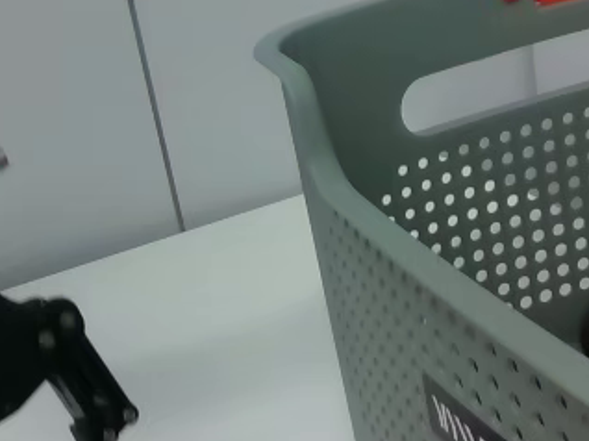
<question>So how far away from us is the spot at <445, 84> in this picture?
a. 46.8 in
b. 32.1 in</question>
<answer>b.</answer>
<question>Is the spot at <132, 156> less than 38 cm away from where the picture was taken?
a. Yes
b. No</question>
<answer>b.</answer>
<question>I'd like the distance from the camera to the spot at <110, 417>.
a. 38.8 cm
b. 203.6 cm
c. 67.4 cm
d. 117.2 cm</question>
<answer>a.</answer>
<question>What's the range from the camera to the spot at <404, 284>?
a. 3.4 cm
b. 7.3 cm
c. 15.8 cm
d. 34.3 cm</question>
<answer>d.</answer>
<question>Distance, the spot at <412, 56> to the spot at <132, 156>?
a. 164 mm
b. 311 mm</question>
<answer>b.</answer>
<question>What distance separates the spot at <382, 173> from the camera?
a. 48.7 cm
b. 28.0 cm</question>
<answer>a.</answer>
